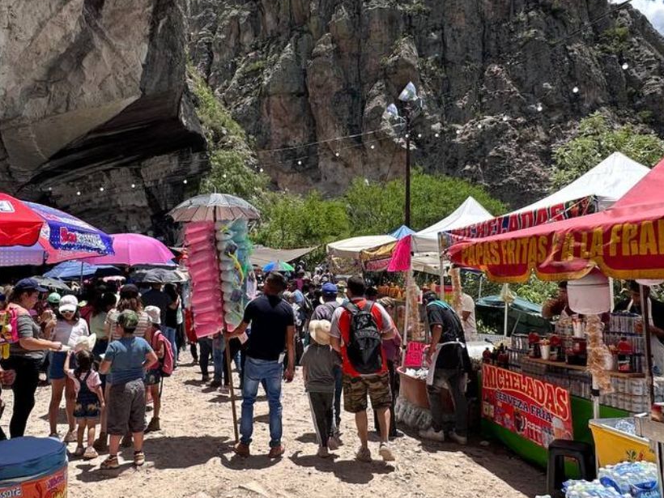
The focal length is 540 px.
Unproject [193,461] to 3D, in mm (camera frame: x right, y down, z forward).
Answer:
(-1553, 2380, 5831)

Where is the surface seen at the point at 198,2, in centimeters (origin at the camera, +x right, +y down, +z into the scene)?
(-1955, -3549, 7852)

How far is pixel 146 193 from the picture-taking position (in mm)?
29981

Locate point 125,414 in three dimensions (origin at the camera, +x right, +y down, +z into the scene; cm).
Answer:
(-219, 175, 551)

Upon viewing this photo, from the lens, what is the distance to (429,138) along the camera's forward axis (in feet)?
211

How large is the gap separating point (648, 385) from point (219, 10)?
83.4 meters

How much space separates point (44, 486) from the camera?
3.08 meters

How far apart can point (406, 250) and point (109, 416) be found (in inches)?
262

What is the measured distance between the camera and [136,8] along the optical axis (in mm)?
21553

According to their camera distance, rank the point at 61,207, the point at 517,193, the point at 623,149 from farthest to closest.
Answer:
the point at 517,193
the point at 61,207
the point at 623,149

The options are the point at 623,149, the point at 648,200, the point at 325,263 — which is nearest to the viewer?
the point at 648,200

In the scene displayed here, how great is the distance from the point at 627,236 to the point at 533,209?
13.7 feet

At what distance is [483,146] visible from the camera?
6240 centimetres

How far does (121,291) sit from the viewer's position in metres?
6.53

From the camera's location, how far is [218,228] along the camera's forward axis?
665 cm

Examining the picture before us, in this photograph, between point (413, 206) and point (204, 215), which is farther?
point (413, 206)

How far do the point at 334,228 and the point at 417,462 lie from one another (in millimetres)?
32650

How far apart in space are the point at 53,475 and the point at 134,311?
2.69 meters

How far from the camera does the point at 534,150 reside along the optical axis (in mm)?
61780

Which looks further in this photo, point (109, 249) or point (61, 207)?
point (61, 207)

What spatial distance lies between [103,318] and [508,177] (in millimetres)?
57917

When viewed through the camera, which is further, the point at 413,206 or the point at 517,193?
the point at 517,193

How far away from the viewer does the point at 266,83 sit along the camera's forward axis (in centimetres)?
6688
